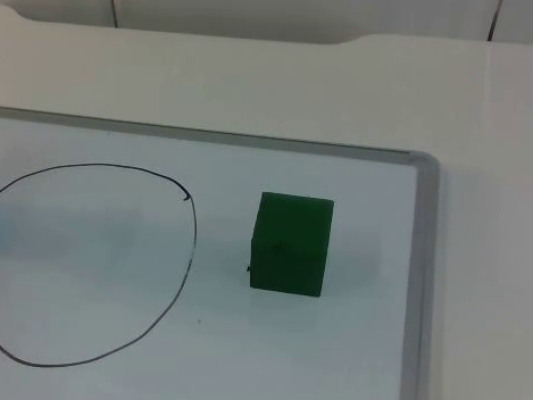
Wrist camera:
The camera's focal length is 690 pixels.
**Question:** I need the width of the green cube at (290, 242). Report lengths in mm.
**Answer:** 48 mm

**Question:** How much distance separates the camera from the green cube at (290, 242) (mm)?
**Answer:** 445 mm

